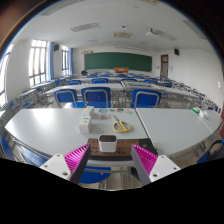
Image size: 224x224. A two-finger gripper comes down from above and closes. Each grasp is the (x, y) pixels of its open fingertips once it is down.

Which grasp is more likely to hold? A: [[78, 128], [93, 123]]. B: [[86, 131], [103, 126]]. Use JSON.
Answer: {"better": "A", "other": "slips"}

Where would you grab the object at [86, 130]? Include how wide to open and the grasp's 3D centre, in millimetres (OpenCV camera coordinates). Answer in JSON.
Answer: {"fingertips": [[77, 124], [95, 126]], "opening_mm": 88, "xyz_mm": [-119, 65, 386]}

